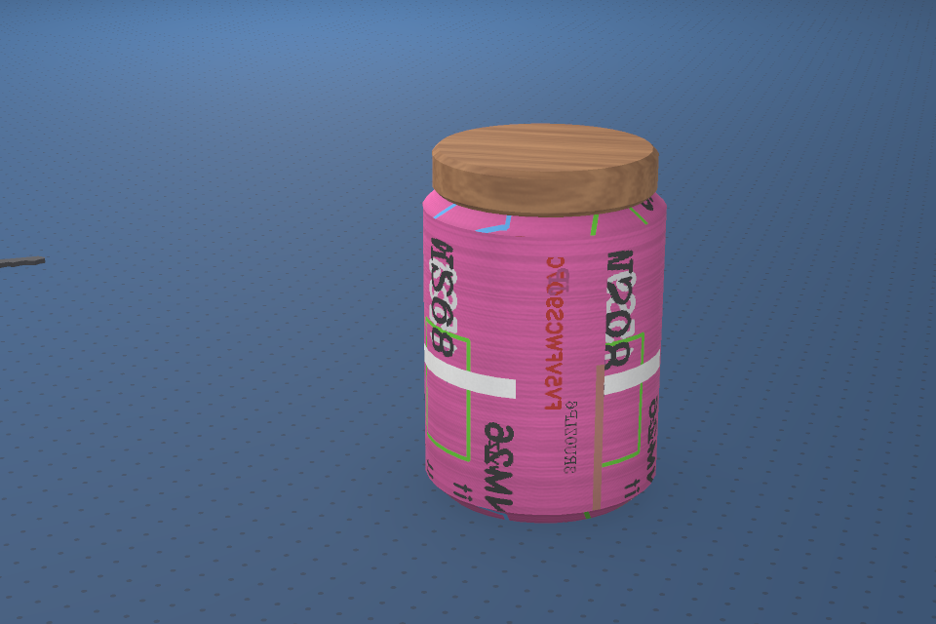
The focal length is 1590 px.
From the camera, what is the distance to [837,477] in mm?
574

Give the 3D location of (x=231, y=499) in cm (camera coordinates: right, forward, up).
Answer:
(-8.3, 55.6, -6.6)

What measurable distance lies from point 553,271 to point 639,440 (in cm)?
7.3

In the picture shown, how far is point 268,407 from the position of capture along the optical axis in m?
0.64

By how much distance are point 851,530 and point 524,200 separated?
159mm

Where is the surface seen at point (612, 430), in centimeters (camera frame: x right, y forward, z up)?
(4.8, 52.8, -3.9)

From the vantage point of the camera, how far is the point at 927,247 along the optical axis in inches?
33.50

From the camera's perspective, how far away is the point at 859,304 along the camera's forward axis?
759 mm

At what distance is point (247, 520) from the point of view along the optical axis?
541 millimetres

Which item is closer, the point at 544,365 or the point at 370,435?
the point at 544,365

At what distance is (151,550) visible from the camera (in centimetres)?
52.0

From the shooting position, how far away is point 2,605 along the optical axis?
0.49 m

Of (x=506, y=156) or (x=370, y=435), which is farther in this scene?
(x=370, y=435)

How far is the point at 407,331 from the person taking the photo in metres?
0.72

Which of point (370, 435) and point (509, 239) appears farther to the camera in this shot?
point (370, 435)

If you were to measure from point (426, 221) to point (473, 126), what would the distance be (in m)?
0.62

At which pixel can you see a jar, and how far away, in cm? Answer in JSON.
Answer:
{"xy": [543, 320], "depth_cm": 50.9}

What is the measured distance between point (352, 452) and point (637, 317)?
13.3cm
